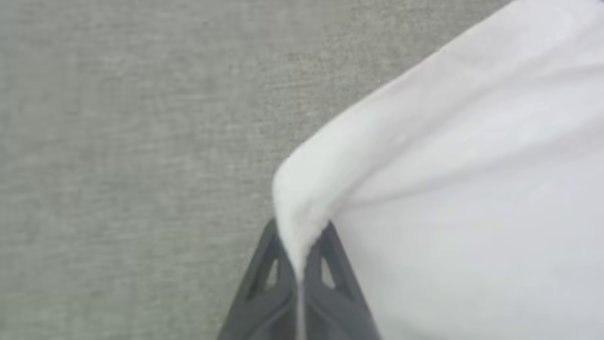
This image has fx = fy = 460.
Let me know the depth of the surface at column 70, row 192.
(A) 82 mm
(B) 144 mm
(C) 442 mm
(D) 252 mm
(B)
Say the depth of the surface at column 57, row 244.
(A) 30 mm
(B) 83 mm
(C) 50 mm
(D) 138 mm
(D)
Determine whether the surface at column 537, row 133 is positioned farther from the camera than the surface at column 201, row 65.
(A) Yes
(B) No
(B)
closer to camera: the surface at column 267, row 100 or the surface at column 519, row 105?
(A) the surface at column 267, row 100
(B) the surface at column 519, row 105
(B)
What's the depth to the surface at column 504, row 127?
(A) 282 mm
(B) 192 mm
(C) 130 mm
(C)
